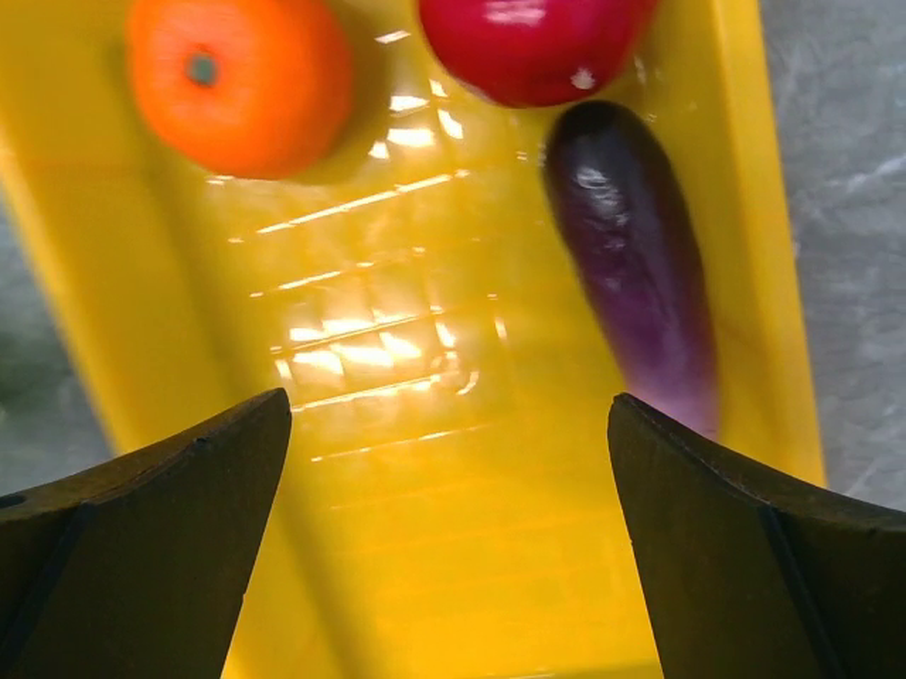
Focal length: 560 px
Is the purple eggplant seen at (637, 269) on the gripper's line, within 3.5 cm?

No.

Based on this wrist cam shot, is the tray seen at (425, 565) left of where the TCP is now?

Yes.

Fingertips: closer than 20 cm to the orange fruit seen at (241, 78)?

Yes.

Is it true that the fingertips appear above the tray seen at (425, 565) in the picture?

Yes.

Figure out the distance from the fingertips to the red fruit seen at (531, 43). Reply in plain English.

The red fruit seen at (531, 43) is located 10.2 cm from the end effector's fingertips.

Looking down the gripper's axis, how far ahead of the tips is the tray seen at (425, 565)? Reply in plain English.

For the fingertips to be even with the tray seen at (425, 565), the arm must advance 0.9 cm.

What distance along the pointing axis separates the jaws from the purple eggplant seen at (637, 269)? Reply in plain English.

In the pointing direction, the distance still to close between the jaws and the purple eggplant seen at (637, 269) is 5.4 cm.

